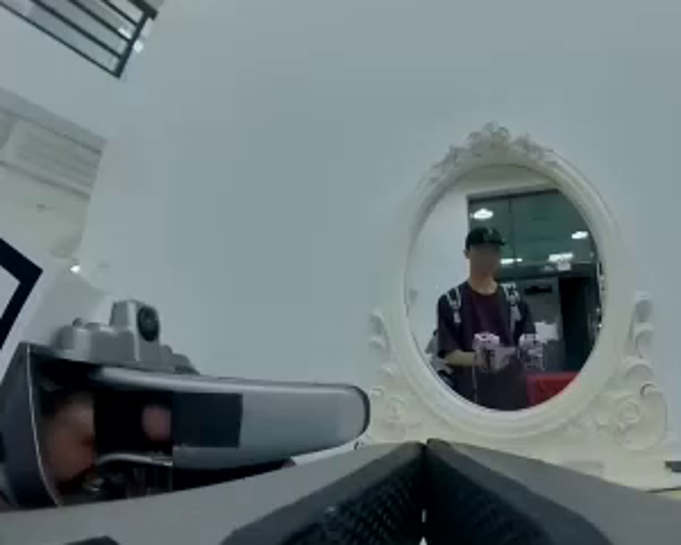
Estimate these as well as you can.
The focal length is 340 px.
Which has the lower depth value, the spot at <412, 73> or the spot at <555, 389>?
[A] the spot at <412, 73> [B] the spot at <555, 389>
B
is the camera less than 29 centimeters away from the spot at <466, 416>
[A] No [B] Yes
A
Less than 60 centimeters from the camera: is that where the spot at <178, 269> is?
[A] No [B] Yes
A
